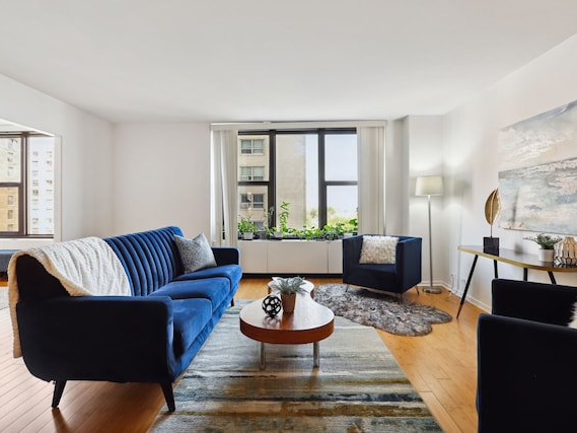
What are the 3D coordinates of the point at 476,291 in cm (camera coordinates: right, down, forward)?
(219, 88, 389)

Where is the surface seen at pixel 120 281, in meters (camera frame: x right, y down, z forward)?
(-1.16, 0.45, 2.20)

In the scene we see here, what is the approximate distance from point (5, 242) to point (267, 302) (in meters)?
5.14

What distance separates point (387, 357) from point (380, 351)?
102 millimetres

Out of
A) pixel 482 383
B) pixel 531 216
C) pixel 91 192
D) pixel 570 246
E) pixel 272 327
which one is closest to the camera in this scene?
pixel 482 383

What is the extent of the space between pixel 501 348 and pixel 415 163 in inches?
152

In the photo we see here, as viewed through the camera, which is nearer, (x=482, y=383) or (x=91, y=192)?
(x=482, y=383)

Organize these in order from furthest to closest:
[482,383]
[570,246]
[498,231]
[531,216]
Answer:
[498,231] → [531,216] → [570,246] → [482,383]

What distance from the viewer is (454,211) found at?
4469mm

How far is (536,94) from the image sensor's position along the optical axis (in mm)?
3005

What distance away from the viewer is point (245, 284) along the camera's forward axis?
4.78m

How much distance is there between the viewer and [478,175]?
3918mm

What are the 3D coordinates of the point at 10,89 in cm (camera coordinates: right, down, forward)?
(-287, -131, 327)

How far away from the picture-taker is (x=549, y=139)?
2.80 metres

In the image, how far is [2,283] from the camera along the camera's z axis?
455 cm

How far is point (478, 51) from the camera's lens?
9.20ft

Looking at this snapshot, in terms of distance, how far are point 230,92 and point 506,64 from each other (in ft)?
9.06

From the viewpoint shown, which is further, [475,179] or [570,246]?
[475,179]

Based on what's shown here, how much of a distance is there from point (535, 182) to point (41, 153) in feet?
22.2

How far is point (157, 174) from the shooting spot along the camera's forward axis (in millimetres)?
5120

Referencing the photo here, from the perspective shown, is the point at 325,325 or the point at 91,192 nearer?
the point at 325,325

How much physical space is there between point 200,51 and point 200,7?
0.62 m

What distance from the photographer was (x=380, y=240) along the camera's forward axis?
4.22m
